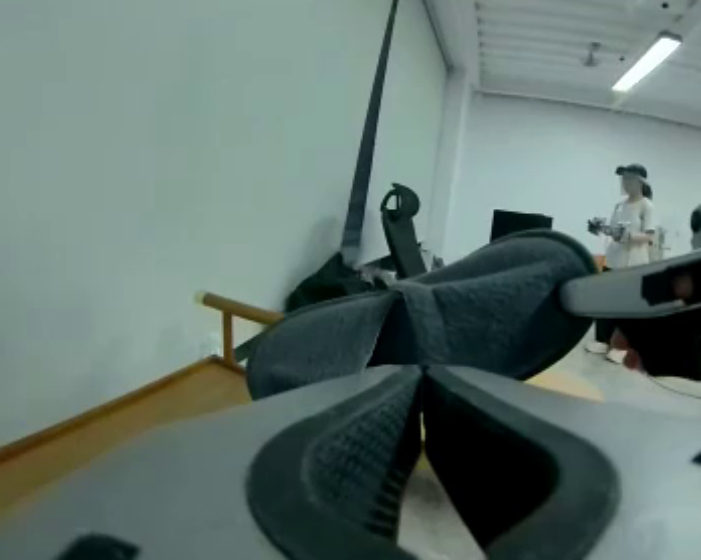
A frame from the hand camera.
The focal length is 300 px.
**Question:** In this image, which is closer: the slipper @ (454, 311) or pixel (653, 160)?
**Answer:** That's the slipper @ (454, 311).

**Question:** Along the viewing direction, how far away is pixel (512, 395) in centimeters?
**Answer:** 8.1 cm.

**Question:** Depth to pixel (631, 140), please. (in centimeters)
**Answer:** Close to 269.3 cm.

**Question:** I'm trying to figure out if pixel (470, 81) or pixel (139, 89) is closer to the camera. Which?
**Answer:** It's pixel (139, 89).

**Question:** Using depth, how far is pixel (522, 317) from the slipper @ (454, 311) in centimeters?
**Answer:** Roughly 4.8 cm in a straight line.

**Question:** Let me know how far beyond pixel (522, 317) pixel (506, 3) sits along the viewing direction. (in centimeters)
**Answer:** by 154.0 cm

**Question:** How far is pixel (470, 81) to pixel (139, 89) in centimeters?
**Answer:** Approximately 372.0 cm.

